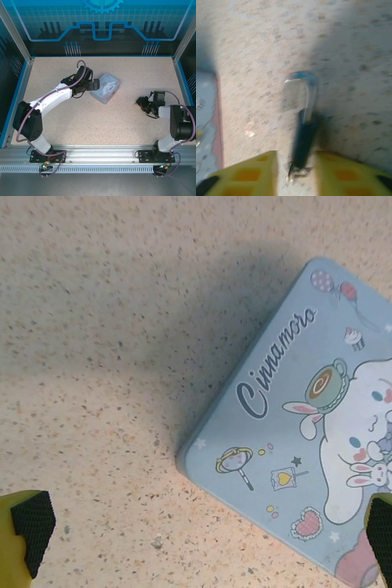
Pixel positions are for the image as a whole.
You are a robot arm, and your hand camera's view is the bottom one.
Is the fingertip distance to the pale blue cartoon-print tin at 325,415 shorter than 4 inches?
no
